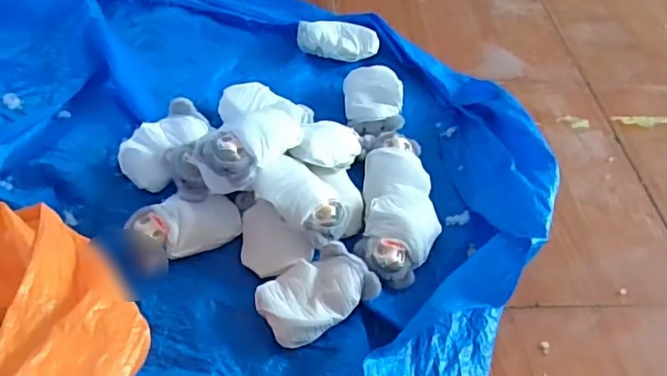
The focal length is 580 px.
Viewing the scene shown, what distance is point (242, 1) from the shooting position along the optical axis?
141.8 centimetres

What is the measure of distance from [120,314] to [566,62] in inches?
47.22

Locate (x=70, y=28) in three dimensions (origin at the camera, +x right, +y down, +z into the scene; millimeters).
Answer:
(-583, -354, 1280)

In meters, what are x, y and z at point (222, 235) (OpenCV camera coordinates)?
(-0.188, 0.081, 0.976)

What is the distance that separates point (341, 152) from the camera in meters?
1.039

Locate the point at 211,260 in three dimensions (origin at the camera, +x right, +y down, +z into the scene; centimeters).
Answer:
(-20.3, 12.0, 95.7)

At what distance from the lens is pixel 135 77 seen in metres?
1.189

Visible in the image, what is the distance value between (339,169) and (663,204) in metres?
0.655

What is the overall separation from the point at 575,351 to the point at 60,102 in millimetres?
1045

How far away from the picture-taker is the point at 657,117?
127.9cm

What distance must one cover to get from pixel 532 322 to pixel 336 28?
0.755 metres

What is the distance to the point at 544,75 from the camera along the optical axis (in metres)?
1.365

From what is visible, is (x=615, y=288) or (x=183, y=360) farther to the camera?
(x=615, y=288)

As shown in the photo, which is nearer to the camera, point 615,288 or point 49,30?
point 615,288

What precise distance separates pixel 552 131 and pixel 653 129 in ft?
0.779

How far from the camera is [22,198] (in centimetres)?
95.1

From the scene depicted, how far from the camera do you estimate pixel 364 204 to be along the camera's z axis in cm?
103.8

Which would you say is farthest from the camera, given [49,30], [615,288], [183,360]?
[49,30]

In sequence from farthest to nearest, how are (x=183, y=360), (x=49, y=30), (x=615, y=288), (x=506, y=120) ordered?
(x=49, y=30) > (x=506, y=120) > (x=615, y=288) > (x=183, y=360)

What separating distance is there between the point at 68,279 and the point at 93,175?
1.301 feet

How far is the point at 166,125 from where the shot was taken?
1055 millimetres

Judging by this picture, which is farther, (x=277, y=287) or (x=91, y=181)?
(x=91, y=181)

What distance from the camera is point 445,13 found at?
148.7 centimetres
